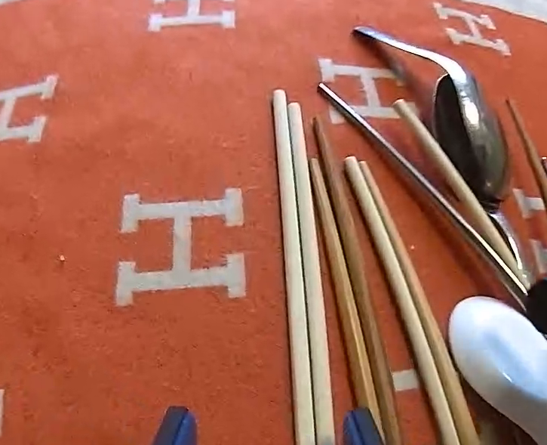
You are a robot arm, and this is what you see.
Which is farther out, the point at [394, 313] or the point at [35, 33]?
The point at [35, 33]
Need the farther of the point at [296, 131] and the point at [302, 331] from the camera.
The point at [296, 131]
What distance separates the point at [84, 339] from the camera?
About 0.144 meters
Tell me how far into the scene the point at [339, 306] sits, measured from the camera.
About 0.159 meters
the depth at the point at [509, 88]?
About 0.241 meters
